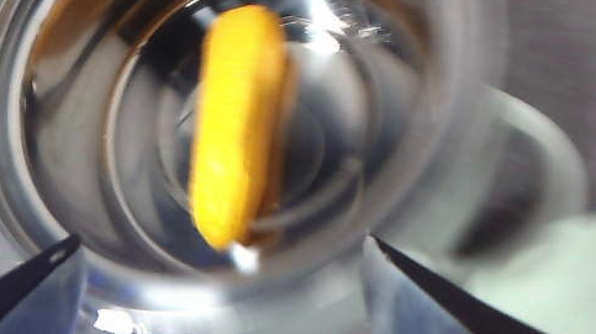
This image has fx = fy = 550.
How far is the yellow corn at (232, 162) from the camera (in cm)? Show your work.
Actual size: about 13.1 cm
Opposite edges: (223, 249), (251, 5)
Size in the image = sqrt((251 - 223)^2 + (249 - 5)^2) = 246 px
Distance from the camera = focal length * actual size / size in the image = 550 * 13.1 / 246 = 29.3 cm
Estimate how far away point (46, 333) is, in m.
0.105
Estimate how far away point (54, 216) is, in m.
0.258
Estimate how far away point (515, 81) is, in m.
0.325
